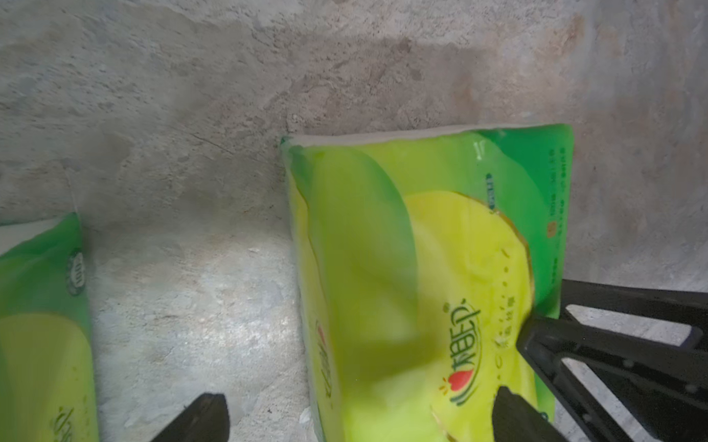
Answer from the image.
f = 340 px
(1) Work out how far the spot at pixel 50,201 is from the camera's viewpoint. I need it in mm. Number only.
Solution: 123
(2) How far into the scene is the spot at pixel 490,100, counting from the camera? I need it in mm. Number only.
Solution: 170
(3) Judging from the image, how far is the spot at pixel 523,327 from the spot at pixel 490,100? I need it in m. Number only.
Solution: 0.103
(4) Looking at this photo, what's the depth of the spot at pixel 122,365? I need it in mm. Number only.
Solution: 142
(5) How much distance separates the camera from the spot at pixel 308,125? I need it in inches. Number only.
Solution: 5.7
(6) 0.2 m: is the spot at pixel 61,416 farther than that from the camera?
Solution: no
